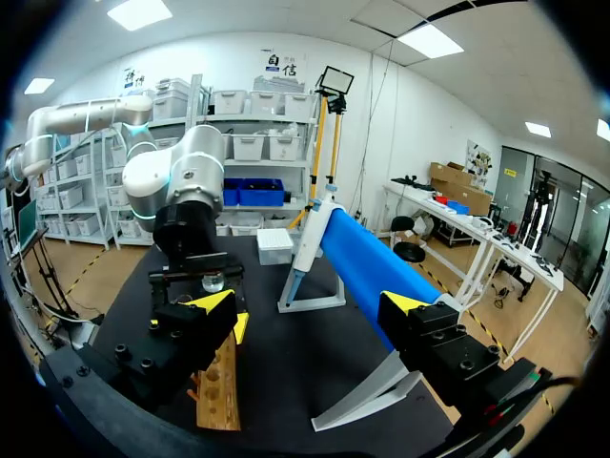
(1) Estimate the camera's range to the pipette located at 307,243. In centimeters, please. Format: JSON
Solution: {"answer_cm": 31.1}
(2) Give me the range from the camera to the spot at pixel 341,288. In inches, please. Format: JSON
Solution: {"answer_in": 17.7}
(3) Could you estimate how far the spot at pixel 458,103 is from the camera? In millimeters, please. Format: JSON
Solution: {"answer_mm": 2491}
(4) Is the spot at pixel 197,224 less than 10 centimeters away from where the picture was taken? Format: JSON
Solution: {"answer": false}
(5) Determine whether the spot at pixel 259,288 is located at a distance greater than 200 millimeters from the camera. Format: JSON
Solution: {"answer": true}
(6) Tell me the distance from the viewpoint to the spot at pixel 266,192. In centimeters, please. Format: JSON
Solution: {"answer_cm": 176.5}
